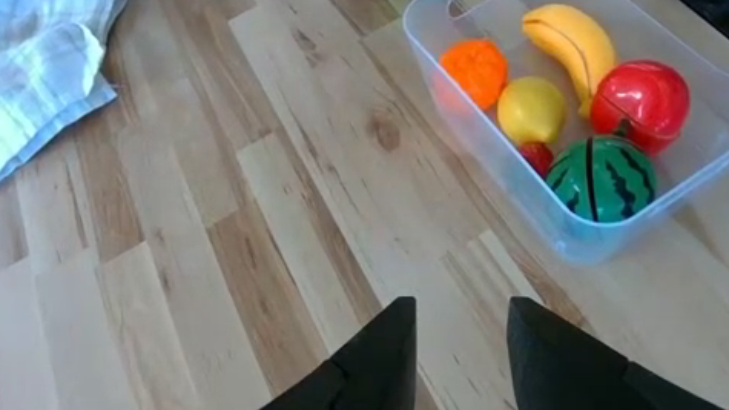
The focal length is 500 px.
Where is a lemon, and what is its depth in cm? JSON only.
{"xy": [531, 106], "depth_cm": 31.3}
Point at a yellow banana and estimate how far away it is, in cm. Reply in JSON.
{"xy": [573, 45], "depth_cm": 33.0}
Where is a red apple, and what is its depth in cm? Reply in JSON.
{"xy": [642, 105], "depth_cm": 29.7}
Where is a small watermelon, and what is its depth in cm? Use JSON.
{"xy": [603, 181], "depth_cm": 27.7}
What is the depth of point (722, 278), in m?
0.30
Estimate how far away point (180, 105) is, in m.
0.42
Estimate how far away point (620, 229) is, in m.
0.26
